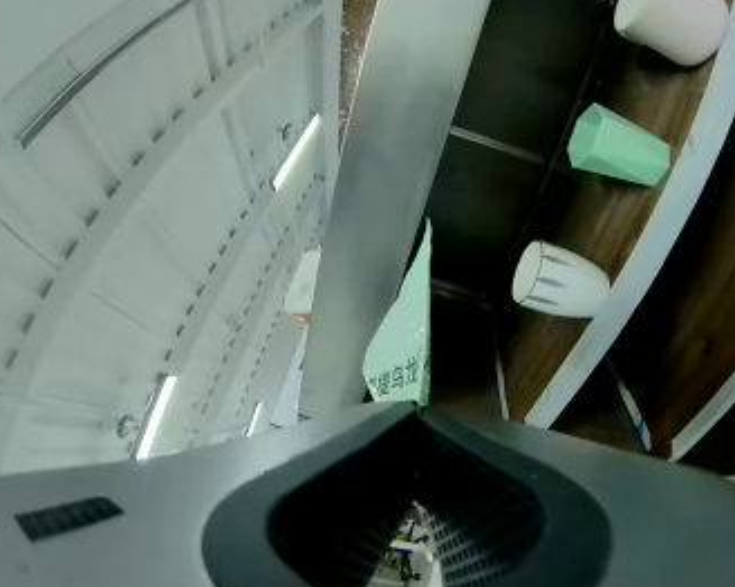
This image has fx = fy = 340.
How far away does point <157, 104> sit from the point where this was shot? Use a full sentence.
The range from the camera to point <157, 104> is 185 centimeters.
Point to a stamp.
I don't see a stamp.
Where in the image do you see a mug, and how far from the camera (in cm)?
<673, 10>, 16 centimeters
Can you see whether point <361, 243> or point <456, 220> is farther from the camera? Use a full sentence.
In this photo, of point <361, 243> and point <456, 220>, the more distant one is point <456, 220>.
